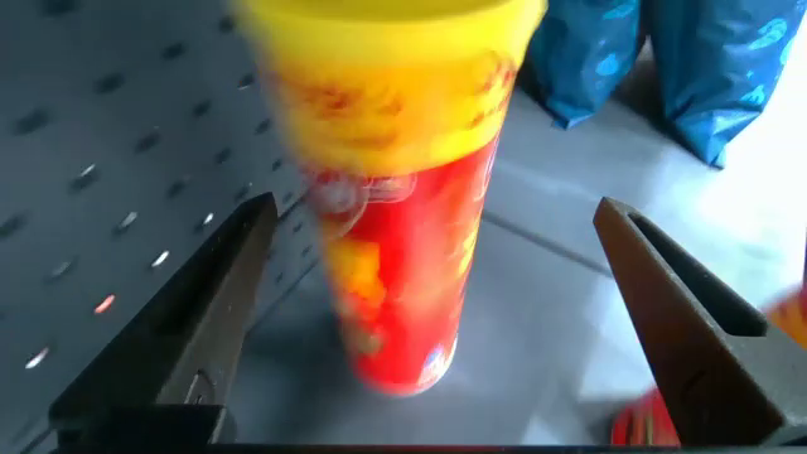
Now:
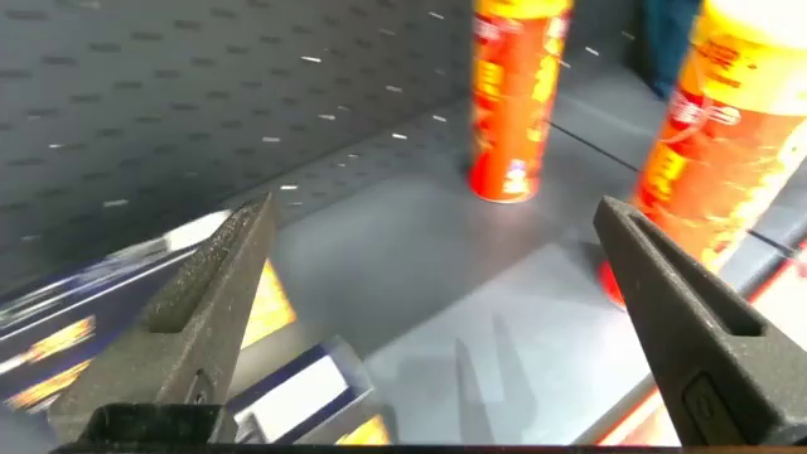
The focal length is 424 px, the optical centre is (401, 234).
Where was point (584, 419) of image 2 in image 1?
out of view
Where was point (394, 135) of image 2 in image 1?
hidden
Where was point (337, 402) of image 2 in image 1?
out of view
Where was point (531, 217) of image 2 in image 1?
[471, 410]
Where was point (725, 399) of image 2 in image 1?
on the gripper
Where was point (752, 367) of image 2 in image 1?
on the gripper
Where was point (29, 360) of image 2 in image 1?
out of view
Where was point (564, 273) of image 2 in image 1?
out of view
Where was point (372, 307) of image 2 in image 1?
out of view
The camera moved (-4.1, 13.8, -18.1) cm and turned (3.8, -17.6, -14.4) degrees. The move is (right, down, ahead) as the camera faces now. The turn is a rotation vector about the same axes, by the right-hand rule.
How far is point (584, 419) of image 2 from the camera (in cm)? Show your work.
In image 1: out of view, so can't triangulate
Depth ≈ 26.1 cm
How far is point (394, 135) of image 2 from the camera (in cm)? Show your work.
In image 1: hidden, so can't triangulate
Depth ≈ 41.2 cm
